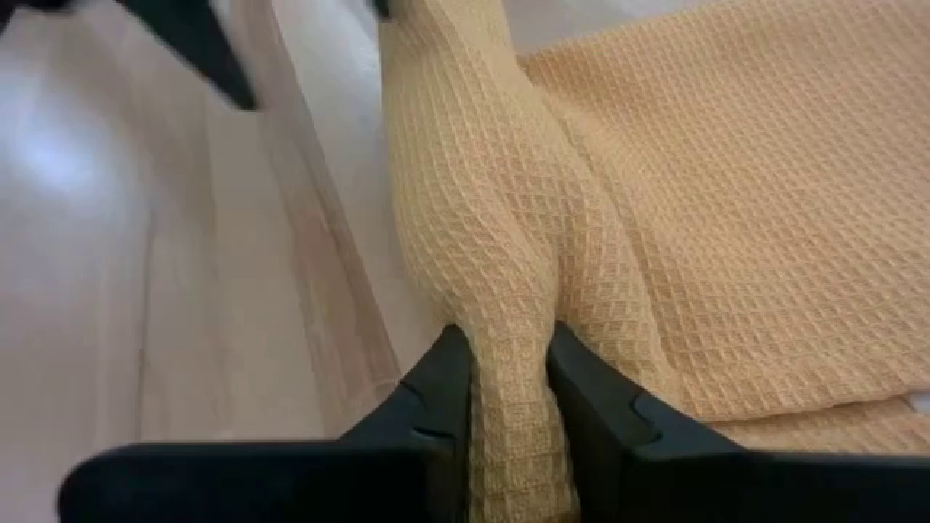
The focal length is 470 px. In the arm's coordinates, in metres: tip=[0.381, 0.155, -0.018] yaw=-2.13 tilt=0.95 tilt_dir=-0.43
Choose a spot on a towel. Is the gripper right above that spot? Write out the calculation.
Towel: at (509, 311)
Going straight down, the gripper lands at: (512, 345)
Error right in the image ≈ 0.001 m
Error up in the image ≈ -0.003 m
Image right, in the arm's axes = (cos(yaw), sin(yaw)) = (cos(-2.13), sin(-2.13)) = (-0.531, -0.848)
Image up, in the arm's axes = (-sin(yaw), cos(yaw)) = (0.848, -0.531)
Move = error right · image right + error up · image up = 0.001 · (-0.531, -0.848) + (-0.003) · (0.848, -0.531) = (-0.003, 0.001) m
New position = tip + move = (0.381, 0.155) + (-0.003, 0.001) = (0.378, 0.156) m
Length of the move = √((-0.003)² + 0.001²) = 0.003 m
Lined up (within 0.02 m)? 0.003 < 0.02, so yes
